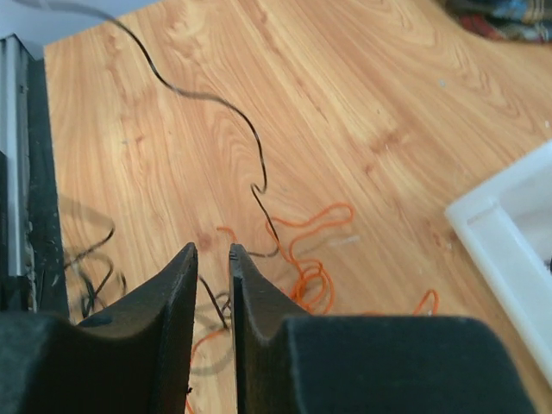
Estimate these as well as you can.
With respect to the fingers, the plaid cloth at pixel x=529, y=21 is located on the right.
Along the gripper's pointing direction, the plaid cloth at pixel x=529, y=21 lies ahead of the fingertips by 9.6 in.
